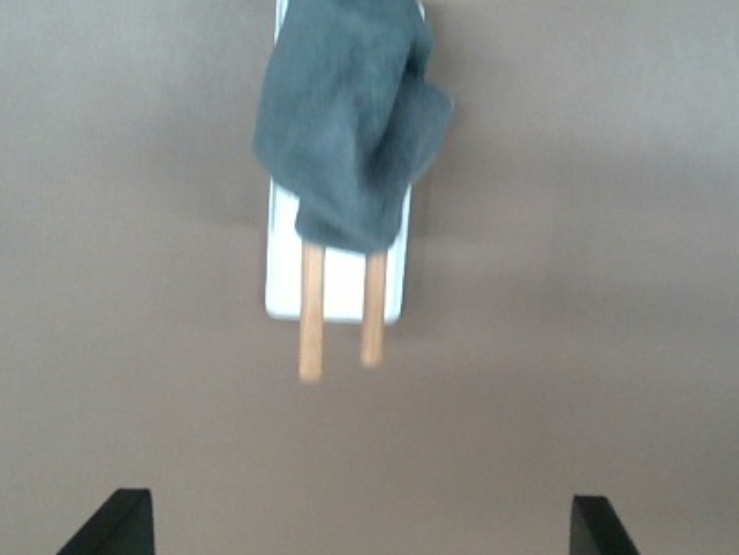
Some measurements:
far object point (128, 251) vs the towel = Point (128, 251)
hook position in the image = Not in view
depth diff point (547, 286) - point (346, 160) = 21.0 centimetres
